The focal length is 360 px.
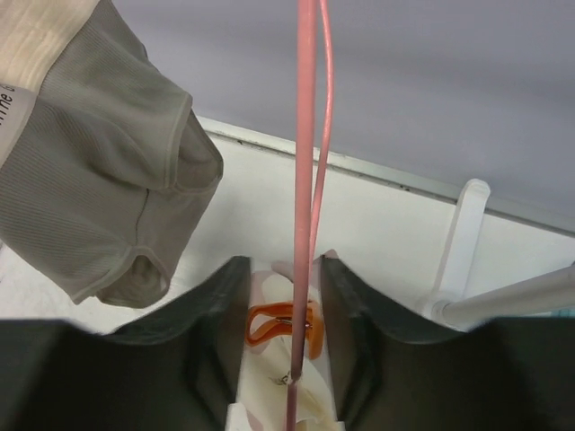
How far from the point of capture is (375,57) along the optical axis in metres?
0.338

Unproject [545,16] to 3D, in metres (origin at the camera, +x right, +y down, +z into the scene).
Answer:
(0.190, -0.145, 0.256)

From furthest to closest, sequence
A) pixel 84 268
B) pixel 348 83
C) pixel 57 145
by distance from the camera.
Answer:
pixel 348 83, pixel 84 268, pixel 57 145

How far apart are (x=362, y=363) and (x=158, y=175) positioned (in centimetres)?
20.2

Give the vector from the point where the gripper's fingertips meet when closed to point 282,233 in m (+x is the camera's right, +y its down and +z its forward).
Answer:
(-0.001, 0.006, 0.321)

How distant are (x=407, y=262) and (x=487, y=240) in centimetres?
11.0

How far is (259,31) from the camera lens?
356mm

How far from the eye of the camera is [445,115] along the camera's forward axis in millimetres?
380

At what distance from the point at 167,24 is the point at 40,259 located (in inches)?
12.02

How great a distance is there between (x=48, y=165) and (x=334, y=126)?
0.348m

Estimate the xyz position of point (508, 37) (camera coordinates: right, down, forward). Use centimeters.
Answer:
(17.7, -14.1, 27.9)

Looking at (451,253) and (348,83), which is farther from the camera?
(451,253)

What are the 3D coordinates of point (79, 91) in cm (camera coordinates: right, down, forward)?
(-11.3, -6.8, 19.2)

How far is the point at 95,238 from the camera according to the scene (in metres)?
0.205

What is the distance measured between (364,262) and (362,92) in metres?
0.207

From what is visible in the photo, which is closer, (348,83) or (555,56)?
(555,56)

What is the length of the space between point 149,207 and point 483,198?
40.9 cm

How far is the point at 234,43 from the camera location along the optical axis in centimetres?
38.2

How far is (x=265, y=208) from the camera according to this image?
482 mm

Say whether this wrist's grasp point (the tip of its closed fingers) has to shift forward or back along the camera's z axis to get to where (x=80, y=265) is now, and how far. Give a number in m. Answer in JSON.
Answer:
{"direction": "forward", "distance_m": 0.054}

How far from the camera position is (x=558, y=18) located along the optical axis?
25.5cm

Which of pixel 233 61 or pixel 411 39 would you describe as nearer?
pixel 411 39

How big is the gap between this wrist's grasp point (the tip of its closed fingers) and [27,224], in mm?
130

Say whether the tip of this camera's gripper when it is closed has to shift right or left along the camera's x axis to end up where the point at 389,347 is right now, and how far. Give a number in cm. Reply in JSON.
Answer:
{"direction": "right", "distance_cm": 1.9}

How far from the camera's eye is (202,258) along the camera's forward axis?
1.513 feet

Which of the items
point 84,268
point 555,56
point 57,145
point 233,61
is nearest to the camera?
point 57,145

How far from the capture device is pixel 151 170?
23.3cm
